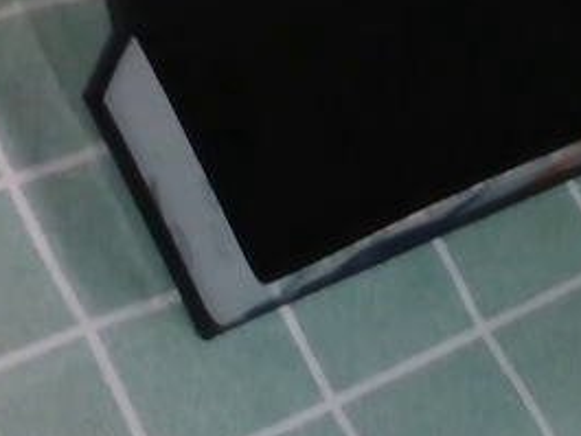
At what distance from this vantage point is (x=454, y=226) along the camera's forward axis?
0.338m

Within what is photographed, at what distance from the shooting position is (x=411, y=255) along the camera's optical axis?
332 millimetres

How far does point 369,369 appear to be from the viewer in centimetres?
31.8

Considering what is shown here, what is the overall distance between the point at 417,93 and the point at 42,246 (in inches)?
3.65

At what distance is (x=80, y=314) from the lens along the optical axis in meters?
0.301

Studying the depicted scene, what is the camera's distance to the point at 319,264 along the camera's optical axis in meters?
0.309

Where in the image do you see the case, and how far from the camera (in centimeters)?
(450,60), 31.5 centimeters

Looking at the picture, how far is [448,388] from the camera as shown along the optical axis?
1.059 feet

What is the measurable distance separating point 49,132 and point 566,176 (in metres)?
0.137

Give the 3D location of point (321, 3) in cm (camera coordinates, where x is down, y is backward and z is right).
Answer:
(-4.9, -30.6, 0.7)

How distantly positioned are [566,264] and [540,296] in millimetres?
13

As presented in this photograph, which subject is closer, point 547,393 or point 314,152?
point 314,152

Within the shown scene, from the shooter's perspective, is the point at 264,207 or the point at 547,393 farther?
the point at 547,393

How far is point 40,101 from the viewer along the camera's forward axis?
315 millimetres

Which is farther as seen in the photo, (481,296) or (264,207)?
(481,296)

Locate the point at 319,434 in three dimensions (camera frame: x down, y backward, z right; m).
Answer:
(0.051, -0.308, 0.007)

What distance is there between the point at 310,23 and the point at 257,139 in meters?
0.032

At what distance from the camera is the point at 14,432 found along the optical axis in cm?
28.7
